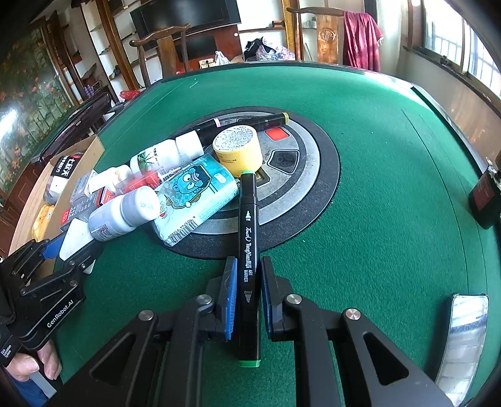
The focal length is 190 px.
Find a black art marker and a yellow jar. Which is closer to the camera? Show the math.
Black art marker: pixel (248, 237), depth ≈ 12.7 cm
Yellow jar: pixel (239, 149), depth ≈ 15.1 cm
Depths: 12.7 < 15.1
Closer: black art marker
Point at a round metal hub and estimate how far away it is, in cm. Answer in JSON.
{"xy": [291, 162], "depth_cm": 18.0}
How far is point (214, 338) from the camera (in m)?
0.06
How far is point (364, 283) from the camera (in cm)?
10.9
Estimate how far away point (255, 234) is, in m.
0.13
